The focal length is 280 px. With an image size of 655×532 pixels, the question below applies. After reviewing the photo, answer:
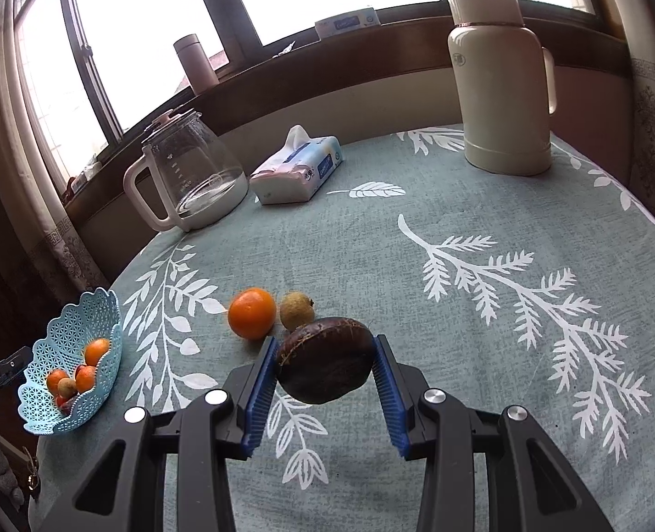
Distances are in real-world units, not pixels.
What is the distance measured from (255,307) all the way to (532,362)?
7.62 inches

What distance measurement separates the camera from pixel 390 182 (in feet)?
1.090

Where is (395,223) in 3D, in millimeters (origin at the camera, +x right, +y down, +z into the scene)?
(65, -41, 264)

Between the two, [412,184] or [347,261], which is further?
[412,184]

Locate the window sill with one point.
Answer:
[282, 74]

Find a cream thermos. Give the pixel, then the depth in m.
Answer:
(502, 83), 0.213 m

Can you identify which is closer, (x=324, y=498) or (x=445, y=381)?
(x=324, y=498)

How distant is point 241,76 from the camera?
483 mm

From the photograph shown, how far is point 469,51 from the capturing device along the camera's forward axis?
0.695 feet

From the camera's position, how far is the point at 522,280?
17.0 cm

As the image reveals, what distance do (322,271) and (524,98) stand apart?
0.294 m

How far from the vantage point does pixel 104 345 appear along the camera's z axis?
9.28 inches

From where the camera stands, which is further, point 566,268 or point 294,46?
point 294,46

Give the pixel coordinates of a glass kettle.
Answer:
[191,175]

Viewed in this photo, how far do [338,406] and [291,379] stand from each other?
7.3 centimetres

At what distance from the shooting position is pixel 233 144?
582 mm

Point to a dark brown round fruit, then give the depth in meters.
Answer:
[326,365], 0.098 meters

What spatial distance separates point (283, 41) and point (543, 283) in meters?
0.736

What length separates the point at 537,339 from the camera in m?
0.135

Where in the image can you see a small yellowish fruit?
(297,310)

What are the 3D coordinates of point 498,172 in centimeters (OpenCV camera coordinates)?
(20.7, -11.4, 28.4)

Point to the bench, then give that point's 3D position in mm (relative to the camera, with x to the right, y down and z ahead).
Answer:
[420,290], at (69, 18, 201)

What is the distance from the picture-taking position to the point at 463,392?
13.3cm
